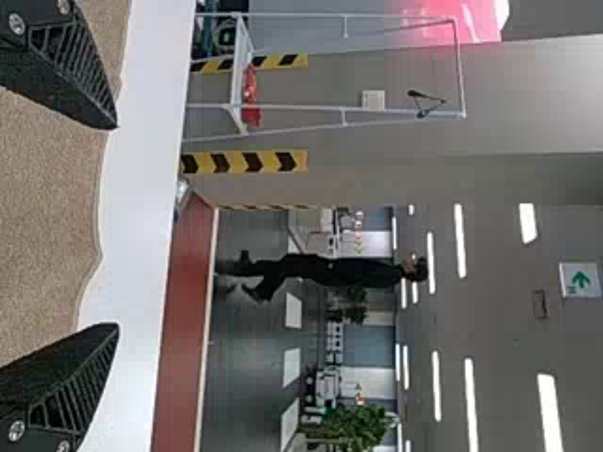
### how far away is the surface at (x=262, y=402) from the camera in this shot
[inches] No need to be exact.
186 inches.

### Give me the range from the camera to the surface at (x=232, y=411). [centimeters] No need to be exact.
362 centimeters.

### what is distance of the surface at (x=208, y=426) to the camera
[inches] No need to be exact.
118 inches.

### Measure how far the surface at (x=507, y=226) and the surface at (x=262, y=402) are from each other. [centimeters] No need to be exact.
334 centimeters.

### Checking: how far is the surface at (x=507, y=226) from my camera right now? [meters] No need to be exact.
4.45 meters.

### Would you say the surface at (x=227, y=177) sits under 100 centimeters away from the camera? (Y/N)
N.

